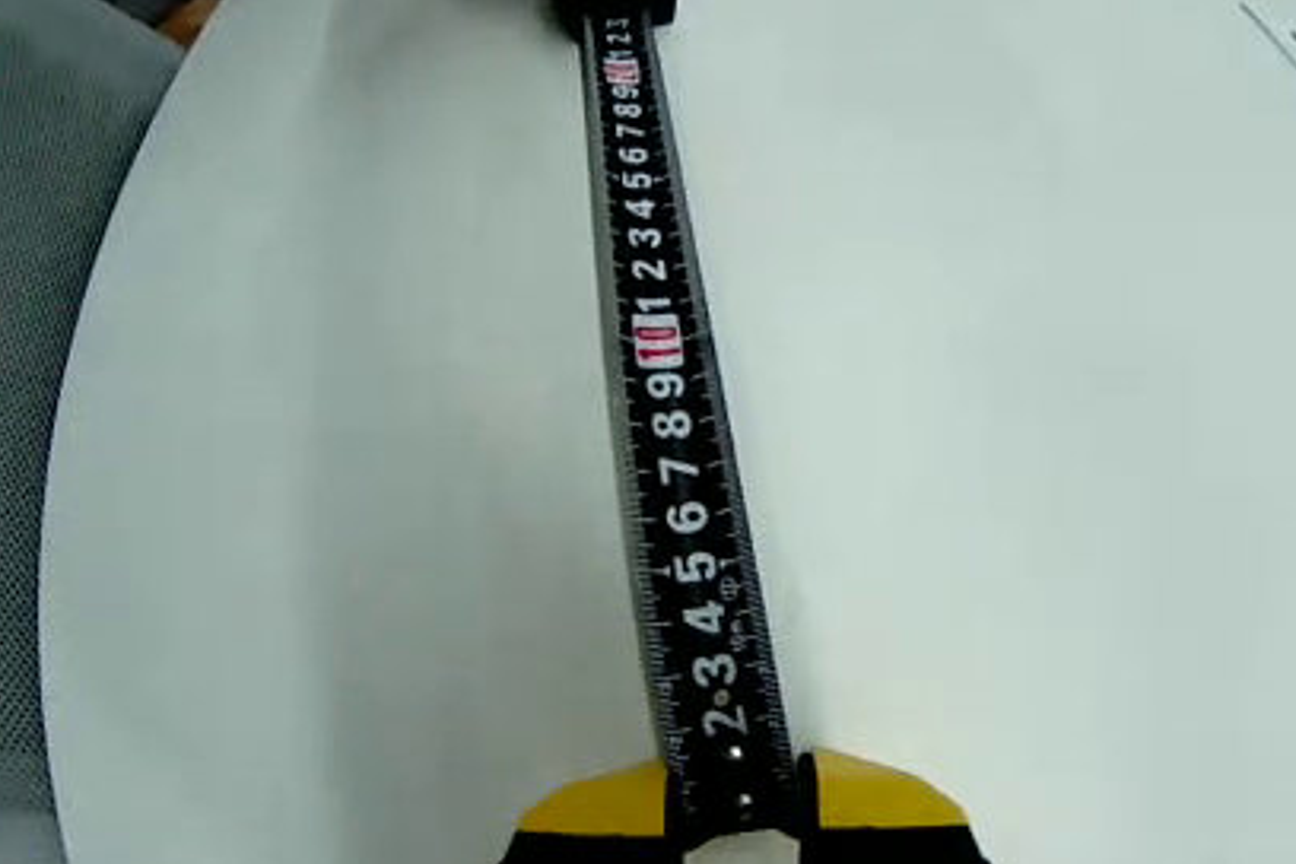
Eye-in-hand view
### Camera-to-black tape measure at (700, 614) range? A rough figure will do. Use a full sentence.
Measured from the camera, the black tape measure at (700, 614) is 5 inches away.

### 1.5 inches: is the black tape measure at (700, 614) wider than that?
No.

